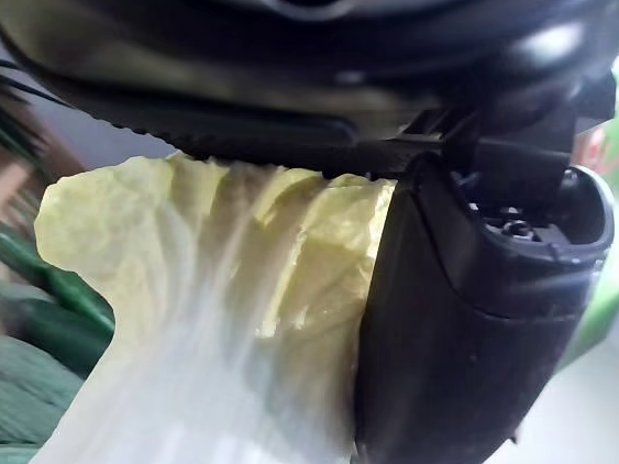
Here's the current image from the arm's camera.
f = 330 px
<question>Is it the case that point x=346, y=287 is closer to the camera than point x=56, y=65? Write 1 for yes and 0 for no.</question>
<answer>0</answer>
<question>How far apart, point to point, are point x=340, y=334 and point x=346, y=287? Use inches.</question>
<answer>about 0.4 inches</answer>
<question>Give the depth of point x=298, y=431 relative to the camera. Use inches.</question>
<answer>about 2.6 inches</answer>
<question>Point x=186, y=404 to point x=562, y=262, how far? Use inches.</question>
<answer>about 2.8 inches</answer>
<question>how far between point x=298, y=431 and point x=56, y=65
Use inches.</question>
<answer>about 2.9 inches</answer>
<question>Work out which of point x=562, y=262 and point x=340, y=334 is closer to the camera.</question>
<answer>point x=562, y=262</answer>
